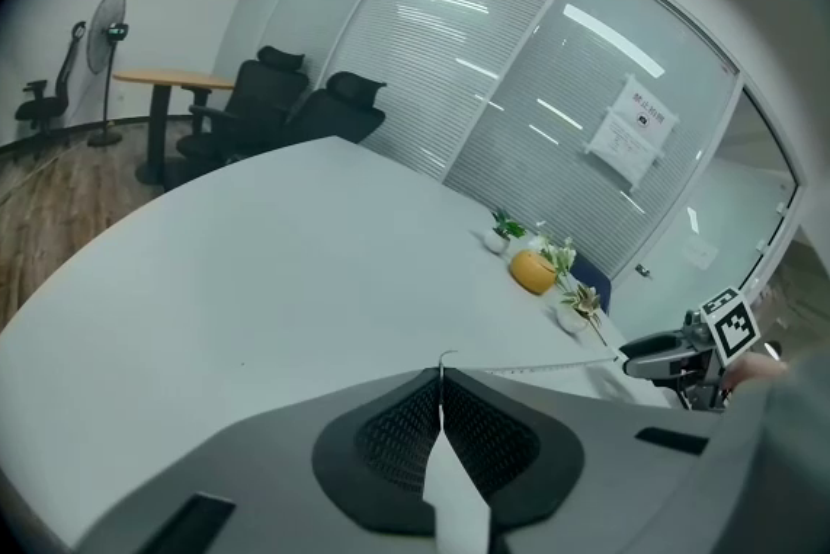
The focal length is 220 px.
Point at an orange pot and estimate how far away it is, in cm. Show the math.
Position in the image: (532, 269)
Edges: (517, 254), (550, 287)
Apparent size = sqrt((550 - 517)^2 + (287 - 254)^2) = 47 px
Actual size ≈ 9.6 cm
Depth = focal length * actual size / apparent size = 220 * 9.6 / 47 = 44.9 cm
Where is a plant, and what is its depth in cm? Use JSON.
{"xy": [506, 227], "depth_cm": 49.0}
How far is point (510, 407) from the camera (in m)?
0.067
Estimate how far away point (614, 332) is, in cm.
51.9
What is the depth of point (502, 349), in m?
0.250
